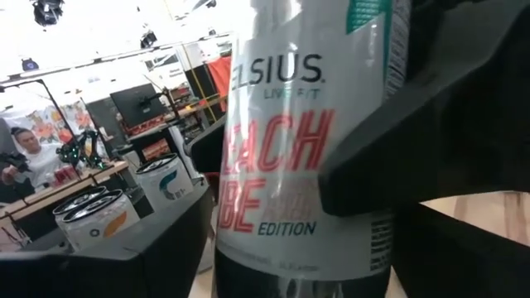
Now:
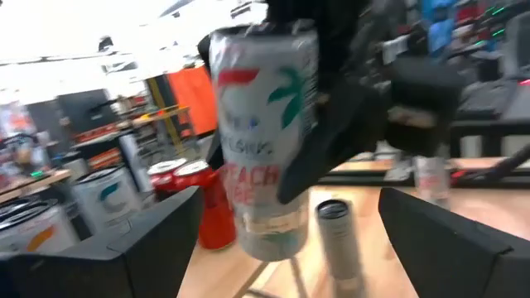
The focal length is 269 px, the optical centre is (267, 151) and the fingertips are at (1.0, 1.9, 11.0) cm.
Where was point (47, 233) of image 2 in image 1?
[120, 219]
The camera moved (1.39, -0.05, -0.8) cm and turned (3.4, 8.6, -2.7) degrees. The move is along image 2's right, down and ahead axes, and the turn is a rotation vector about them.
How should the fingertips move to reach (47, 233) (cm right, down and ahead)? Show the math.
In image 1: (120, 219)
Lens distortion: small
Without the rotation = (120, 219) rotated by (-3.4, -8.6, 2.7) degrees = (55, 235)
Shift in x = 55 - 47 = 8 px, too small to triangulate
Depth ~ 22.8 cm
Right of the camera ~ -18.9 cm
Down from the camera ~ 7.0 cm
From the fingertips = (right, down, depth) - fingertips = (-18.9, 7.0, 22.8) - (1.0, 1.9, 11.0) = (-19.9, 5.1, 11.8) cm
Between the fingers? no
